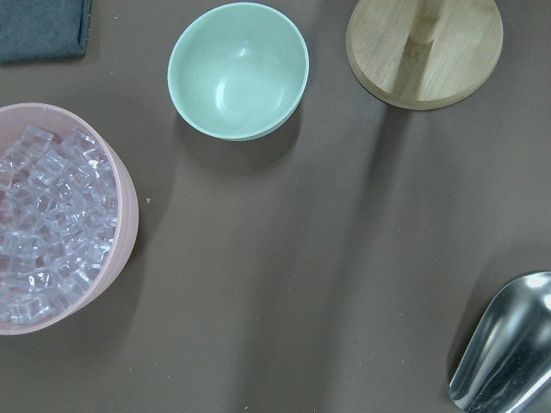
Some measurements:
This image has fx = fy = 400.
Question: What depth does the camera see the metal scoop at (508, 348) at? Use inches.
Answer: 13.1

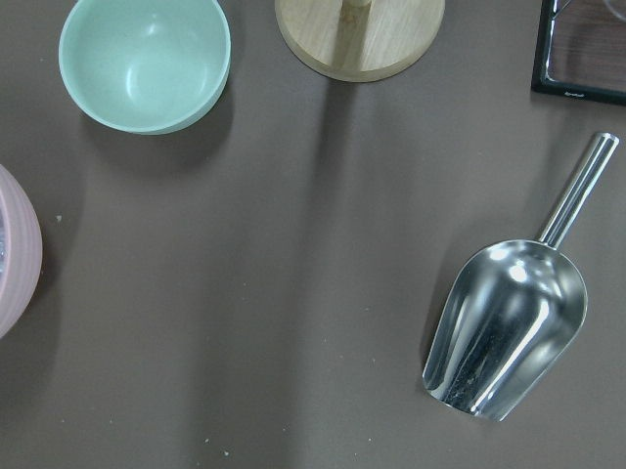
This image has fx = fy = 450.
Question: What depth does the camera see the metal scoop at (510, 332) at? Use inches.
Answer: 13.9

